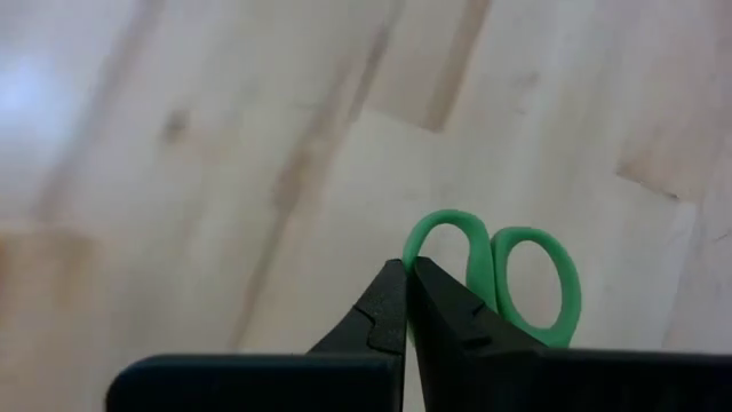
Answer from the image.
Estimate the distance from the camera to the spot at (281, 160). Roughly is fine. -> 184 mm from the camera.
What distance is the spot at (383, 143) from the camera at? Roughly is fine. -> It's about 184 mm away.
what's the real distance the spot at (281, 160) to the spot at (626, 338)
Roughly is fine. -> About 184 mm apart.
So how far is the spot at (622, 65) from the spot at (257, 37)? Roughly is fine. -> About 190 mm.
Could you estimate how far the spot at (626, 338) is from the camera? Roughly is fine. -> Looks like 171 mm.
how about the spot at (622, 65), is it farther than 330 mm from the camera
Yes or no? -> No.
